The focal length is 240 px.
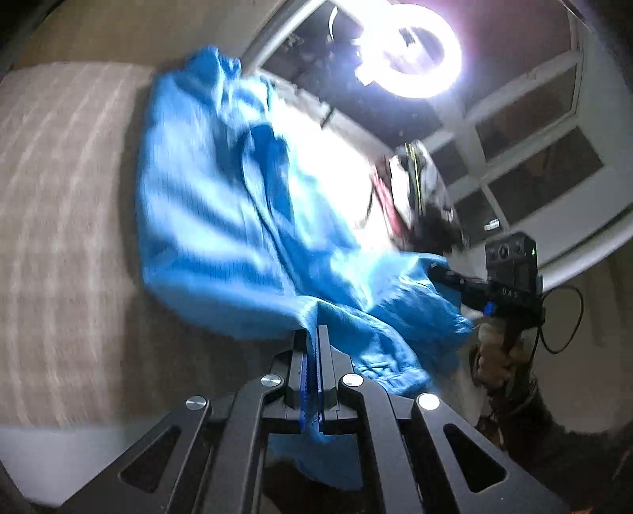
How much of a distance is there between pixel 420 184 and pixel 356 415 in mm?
526

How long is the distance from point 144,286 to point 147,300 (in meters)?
0.012

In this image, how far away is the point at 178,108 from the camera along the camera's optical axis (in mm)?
234

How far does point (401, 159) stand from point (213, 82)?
18.33 inches

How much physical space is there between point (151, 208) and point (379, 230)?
424mm

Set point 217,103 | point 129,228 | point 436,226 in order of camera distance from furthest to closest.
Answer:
1. point 436,226
2. point 217,103
3. point 129,228

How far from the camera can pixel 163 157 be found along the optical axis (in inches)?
7.71

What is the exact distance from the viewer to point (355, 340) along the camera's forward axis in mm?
153

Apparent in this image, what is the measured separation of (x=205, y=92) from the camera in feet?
0.884

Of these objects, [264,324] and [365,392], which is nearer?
[365,392]

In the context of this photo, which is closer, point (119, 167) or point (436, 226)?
point (119, 167)

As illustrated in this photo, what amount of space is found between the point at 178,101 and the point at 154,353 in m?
0.311

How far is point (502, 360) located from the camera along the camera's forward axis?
0.665 ft

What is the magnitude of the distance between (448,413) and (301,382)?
2.20 inches

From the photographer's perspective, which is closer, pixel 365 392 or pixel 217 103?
pixel 365 392

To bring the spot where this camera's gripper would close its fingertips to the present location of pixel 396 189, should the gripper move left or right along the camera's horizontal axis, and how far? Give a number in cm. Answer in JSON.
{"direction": "right", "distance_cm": 19.5}

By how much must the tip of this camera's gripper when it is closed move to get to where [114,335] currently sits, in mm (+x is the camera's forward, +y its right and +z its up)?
(3, -151, -19)

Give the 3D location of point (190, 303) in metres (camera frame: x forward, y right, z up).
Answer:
(0.153, -0.086, -0.026)

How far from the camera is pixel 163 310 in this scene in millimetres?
169

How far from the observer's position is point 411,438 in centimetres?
6.1

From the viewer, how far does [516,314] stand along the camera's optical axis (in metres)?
0.189

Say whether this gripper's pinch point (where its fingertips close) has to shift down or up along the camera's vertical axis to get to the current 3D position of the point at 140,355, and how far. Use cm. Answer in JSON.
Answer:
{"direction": "down", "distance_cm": 3.4}

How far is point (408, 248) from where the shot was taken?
0.523 metres

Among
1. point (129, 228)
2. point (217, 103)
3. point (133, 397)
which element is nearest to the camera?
point (133, 397)

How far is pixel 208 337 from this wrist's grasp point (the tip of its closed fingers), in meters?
0.109

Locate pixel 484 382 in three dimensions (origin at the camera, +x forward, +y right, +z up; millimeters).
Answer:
(212, 204, -139)

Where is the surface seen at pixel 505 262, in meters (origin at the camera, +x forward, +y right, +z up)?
(0.212, 0.216, 0.004)
